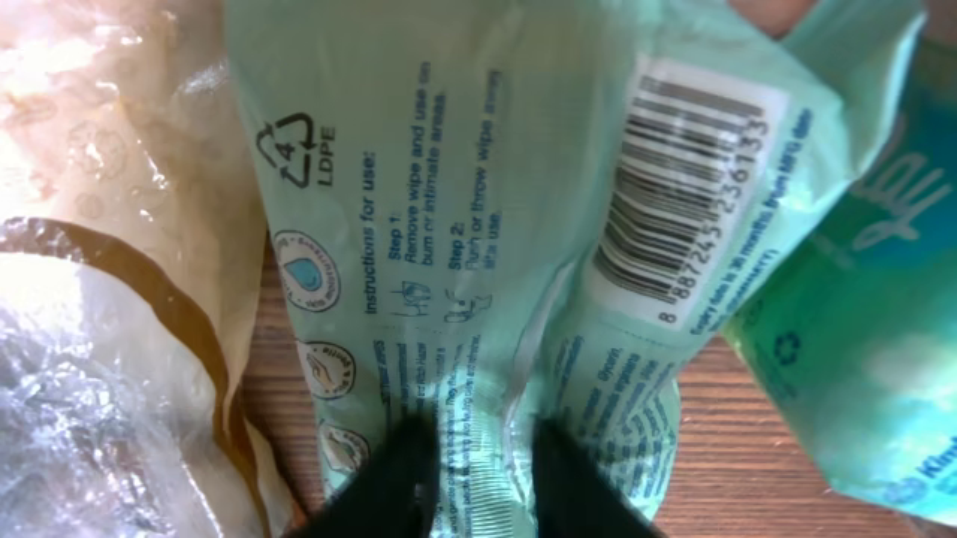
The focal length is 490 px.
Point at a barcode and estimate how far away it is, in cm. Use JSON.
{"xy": [699, 132], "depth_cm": 5.9}
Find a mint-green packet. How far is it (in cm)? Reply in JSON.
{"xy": [443, 112], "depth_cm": 6.2}
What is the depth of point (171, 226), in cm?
7.8
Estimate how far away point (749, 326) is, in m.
0.075
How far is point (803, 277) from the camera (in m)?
0.066
